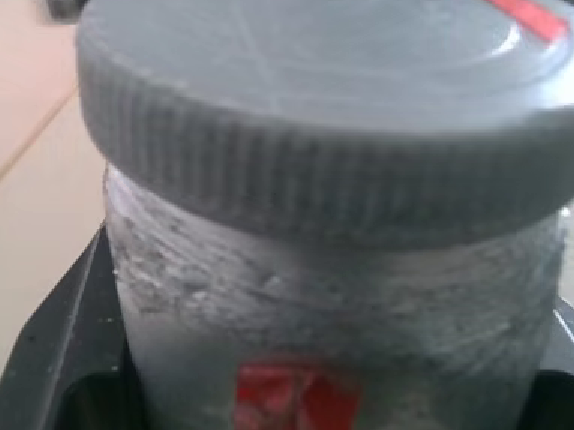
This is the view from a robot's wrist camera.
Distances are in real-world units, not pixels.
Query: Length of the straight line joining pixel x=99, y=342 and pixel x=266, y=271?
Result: 2.2 cm.
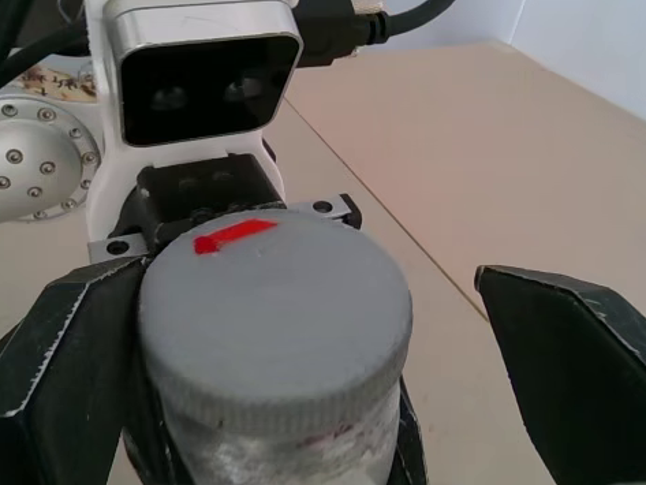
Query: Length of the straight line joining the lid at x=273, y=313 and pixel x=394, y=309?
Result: 2.0 cm.
